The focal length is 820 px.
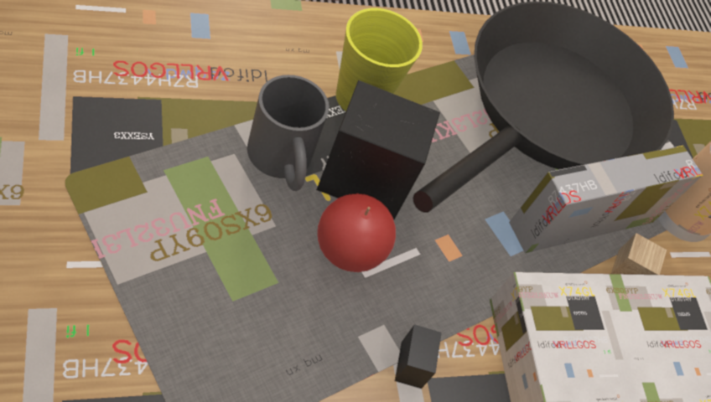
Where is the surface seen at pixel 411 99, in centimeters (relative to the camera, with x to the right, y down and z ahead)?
(6.1, -11.1, 89.6)

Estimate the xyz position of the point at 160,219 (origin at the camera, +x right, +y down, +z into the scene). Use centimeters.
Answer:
(-17.6, 1.7, 73.9)

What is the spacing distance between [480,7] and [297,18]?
1577mm

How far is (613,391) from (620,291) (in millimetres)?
101

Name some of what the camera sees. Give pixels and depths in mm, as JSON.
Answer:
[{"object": "cup", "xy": [380, 45], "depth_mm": 853}, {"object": "box", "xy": [603, 198], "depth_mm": 765}, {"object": "pan", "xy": [560, 94], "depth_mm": 953}, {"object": "mug", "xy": [280, 140], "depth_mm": 747}]

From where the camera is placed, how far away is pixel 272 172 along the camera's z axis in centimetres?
79.0

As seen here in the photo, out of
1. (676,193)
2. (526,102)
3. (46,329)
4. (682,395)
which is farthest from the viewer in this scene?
(526,102)

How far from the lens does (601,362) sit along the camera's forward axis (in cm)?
70.3

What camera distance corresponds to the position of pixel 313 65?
888 mm

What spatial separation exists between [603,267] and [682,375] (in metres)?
0.151

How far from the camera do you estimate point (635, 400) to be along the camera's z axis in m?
0.691

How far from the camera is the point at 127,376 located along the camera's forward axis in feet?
2.155

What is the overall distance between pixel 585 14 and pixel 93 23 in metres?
0.563

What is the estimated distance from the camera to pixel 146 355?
0.669 m

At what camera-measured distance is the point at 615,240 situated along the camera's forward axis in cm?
85.9

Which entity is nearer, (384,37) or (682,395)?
(682,395)

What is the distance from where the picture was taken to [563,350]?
70.0 cm

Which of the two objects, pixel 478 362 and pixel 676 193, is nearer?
pixel 478 362
